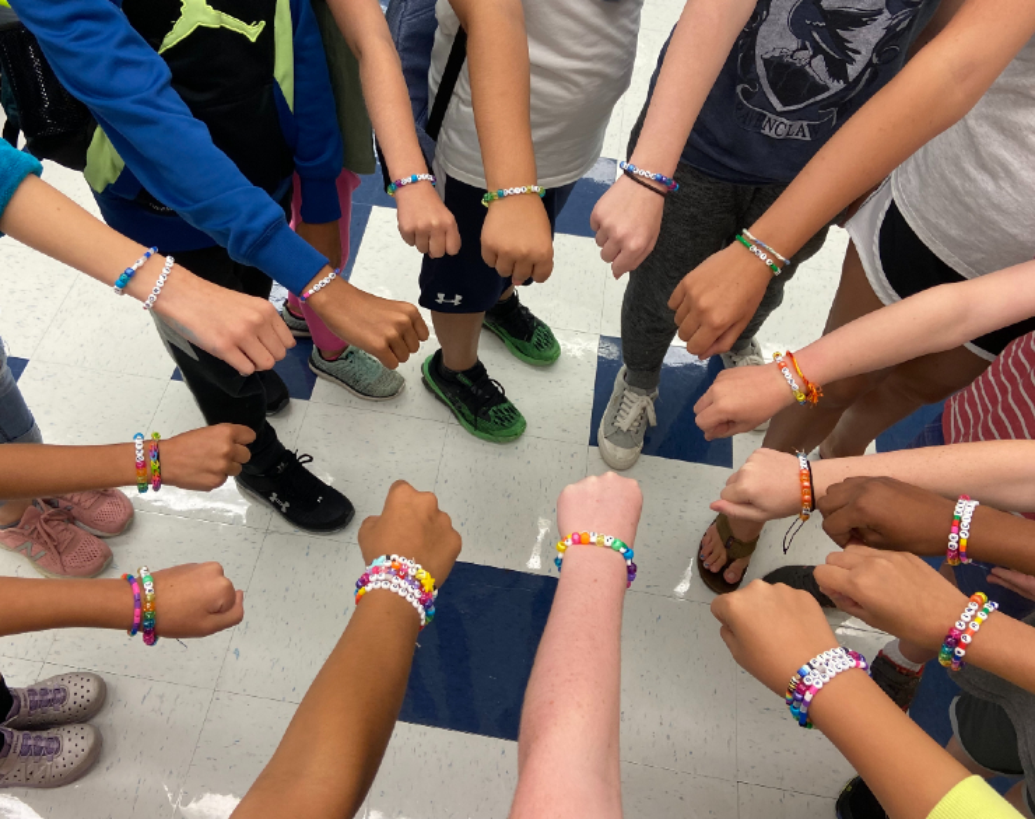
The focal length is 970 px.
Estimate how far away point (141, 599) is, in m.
1.156
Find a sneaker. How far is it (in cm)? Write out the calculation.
Location: (300, 496)
Endpoints: (242, 472), (350, 521)
Size in pixels = √((350 − 242)² + (521 − 472)²) = 119 px
Real size ≈ 21.2 cm
Depth = focal length × real size ÷ size in pixels = 970 × 21.2 ÷ 119 = 172.8 cm
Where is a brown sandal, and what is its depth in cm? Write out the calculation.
Location: (730, 557)
Endpoints: (715, 592), (727, 518)
Size in pixels = √((727 − 715)² + (592 − 518)²) = 75 px
Real size ≈ 13.3 cm
Depth = focal length × real size ÷ size in pixels = 970 × 13.3 ÷ 75 = 172.0 cm
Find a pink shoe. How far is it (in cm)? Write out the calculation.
Location: (97, 510)
Endpoints: (46, 499), (132, 518)
Size in pixels = √((132 − 46)² + (518 − 499)²) = 88 px
Real size ≈ 15.4 cm
Depth = focal length × real size ÷ size in pixels = 970 × 15.4 ÷ 88 = 169.8 cm
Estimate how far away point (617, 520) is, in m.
1.180
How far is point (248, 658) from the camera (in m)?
1.635
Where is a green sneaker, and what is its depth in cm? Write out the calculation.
Location: (476, 401)
Endpoints: (424, 363), (520, 436)
Size in pixels = √((520 − 424)² + (436 − 363)²) = 121 px
Real size ≈ 23.3 cm
Depth = focal length × real size ÷ size in pixels = 970 × 23.3 ÷ 121 = 186.8 cm
